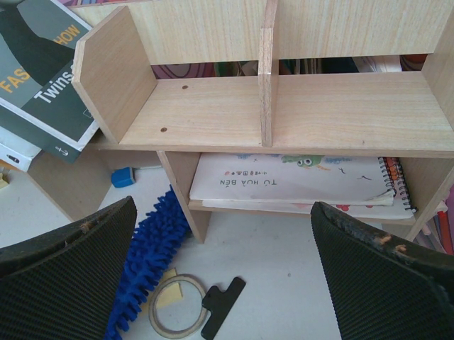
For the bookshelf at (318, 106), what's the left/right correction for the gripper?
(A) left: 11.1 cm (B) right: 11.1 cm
B
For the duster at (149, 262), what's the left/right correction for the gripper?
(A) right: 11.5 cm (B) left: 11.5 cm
B
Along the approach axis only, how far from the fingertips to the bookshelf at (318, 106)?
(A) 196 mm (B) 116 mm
A
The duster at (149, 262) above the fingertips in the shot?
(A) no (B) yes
A
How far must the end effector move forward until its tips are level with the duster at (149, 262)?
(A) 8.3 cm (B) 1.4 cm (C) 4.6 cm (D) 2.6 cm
A
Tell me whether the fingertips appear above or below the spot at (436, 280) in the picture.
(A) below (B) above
B
